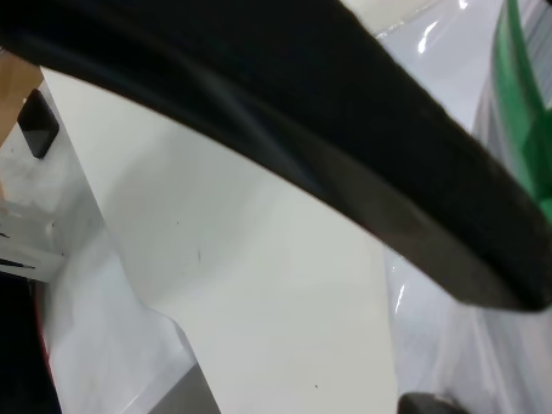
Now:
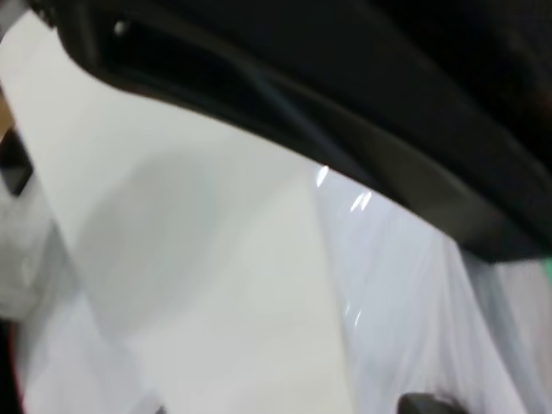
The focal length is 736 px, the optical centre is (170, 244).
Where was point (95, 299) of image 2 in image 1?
[127, 261]
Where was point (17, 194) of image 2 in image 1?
[41, 157]
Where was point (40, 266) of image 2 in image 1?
[65, 228]
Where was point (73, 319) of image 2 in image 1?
[98, 281]
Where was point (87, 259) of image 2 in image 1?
[119, 221]
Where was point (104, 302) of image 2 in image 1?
[137, 265]
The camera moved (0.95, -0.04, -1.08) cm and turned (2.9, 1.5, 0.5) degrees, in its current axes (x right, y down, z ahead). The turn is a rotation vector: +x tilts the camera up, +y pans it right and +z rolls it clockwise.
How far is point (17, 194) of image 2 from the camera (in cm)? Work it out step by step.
In image 1: (41, 157)
Lens distortion: small
Corrected for the turn = (41, 157) rotated by (-2.9, -1.5, -0.5) degrees = (21, 195)
Parallax in x = 21 - 17 = 4 px, too small to triangulate
Estimated depth ≈ 131.4 cm
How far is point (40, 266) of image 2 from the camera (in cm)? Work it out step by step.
In image 1: (65, 228)
Lens distortion: small
Corrected for the turn = (65, 228) rotated by (-2.9, -1.5, -0.5) degrees = (45, 266)
Parallax in x = 45 - 40 = 5 px, too small to triangulate
Estimated depth ≈ 119.4 cm
